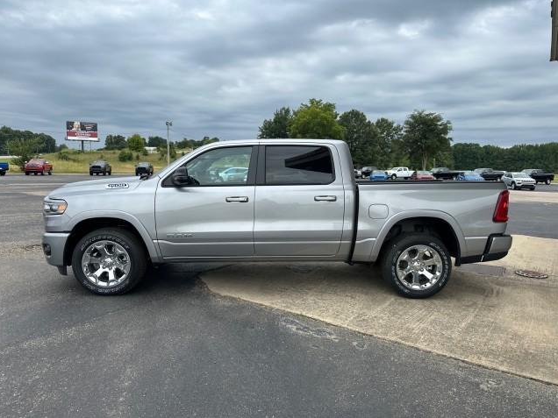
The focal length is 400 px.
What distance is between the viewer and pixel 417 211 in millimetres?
4543

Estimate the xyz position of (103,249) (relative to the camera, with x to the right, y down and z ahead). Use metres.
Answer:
(-2.02, 0.47, 4.63)

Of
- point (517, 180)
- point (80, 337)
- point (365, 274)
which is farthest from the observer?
point (517, 180)

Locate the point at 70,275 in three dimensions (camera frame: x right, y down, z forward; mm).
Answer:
(-2869, 918, 5530)

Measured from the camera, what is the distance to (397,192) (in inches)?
179

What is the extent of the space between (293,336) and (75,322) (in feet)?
7.12

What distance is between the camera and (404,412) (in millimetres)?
2594

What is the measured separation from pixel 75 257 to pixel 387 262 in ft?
11.7

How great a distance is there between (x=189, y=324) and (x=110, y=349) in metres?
0.76

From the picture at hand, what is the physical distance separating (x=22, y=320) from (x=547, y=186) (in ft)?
156

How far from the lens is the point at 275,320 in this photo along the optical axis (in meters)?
4.03

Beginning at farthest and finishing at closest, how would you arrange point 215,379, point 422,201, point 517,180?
point 517,180 > point 422,201 > point 215,379

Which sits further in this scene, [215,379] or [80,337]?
[80,337]

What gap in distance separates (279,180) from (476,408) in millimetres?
2866

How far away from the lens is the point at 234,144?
15.4 feet

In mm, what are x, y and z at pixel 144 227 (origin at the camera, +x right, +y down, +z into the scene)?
(-1513, 207, 4512)

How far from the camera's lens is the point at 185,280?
5323 millimetres

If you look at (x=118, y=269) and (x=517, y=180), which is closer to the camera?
(x=118, y=269)

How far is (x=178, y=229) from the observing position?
14.8 ft

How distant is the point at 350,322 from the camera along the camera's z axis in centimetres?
396

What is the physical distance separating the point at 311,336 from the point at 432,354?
1.05m

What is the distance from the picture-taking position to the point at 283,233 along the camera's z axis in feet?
14.8
